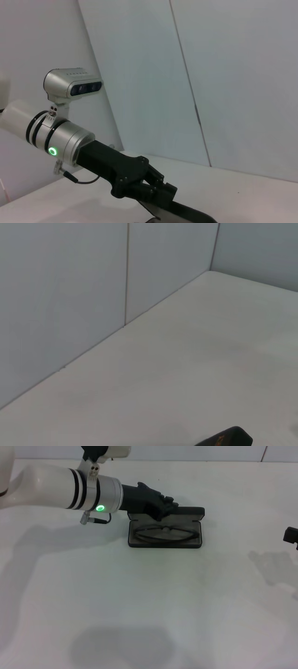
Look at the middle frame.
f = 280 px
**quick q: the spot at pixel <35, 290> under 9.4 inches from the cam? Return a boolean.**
False

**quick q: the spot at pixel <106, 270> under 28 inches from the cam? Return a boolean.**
True

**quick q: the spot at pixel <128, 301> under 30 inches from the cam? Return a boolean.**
True

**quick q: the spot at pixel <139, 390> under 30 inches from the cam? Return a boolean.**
True

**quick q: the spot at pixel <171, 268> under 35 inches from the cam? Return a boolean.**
True

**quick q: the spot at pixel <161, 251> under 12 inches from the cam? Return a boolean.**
False

